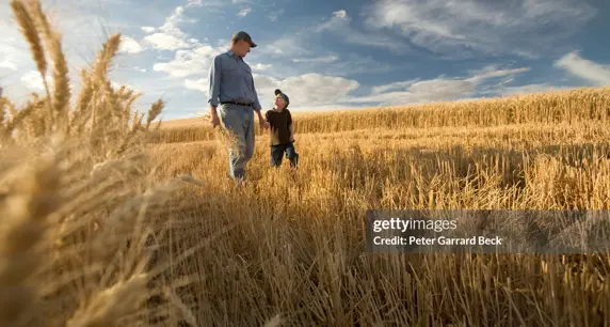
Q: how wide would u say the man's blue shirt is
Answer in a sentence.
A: The true width of the man's blue shirt is 0.57 m.
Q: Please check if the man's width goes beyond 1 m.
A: No.
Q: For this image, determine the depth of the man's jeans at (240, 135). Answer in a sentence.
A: The distance between the camera and the man's jeans at (240, 135) comes out to 4.14 m.
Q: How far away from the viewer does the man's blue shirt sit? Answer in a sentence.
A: The distance between the lens and the man's blue shirt is 4.21 m.
